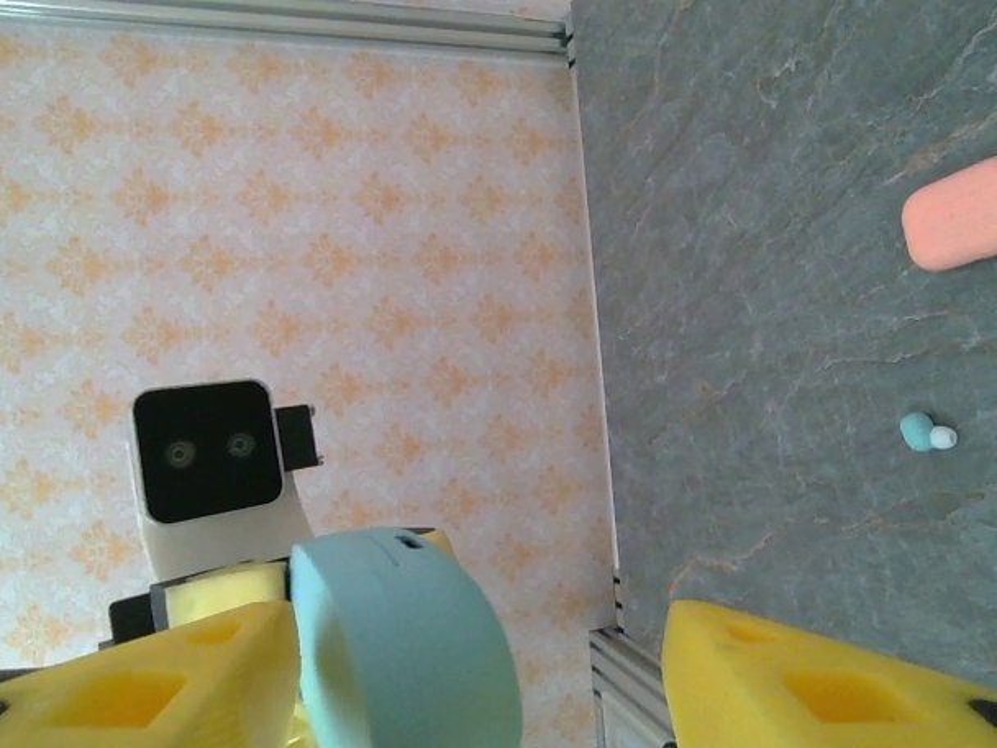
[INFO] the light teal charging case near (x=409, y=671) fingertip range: 12 millimetres
